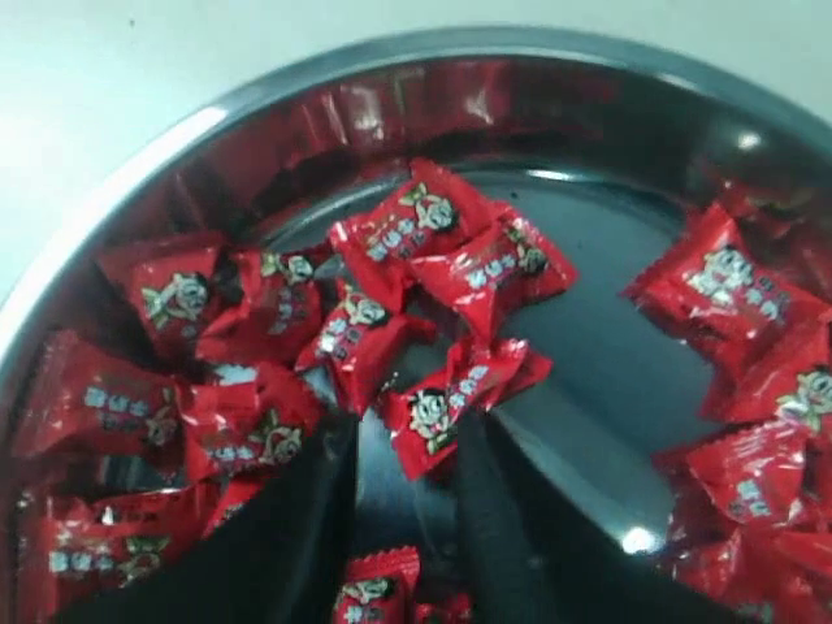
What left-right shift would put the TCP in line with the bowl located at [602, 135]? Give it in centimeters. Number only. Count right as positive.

5.1

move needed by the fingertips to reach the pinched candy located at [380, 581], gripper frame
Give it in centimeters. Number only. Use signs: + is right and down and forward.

-0.7, 3.7, 0.7

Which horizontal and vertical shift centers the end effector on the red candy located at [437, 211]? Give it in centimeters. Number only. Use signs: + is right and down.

0.7, -3.2

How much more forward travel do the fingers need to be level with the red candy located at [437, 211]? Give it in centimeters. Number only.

6.0

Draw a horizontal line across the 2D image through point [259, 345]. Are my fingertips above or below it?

below

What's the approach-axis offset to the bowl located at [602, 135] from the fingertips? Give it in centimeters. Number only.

7.0

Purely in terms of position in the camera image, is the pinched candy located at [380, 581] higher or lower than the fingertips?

lower

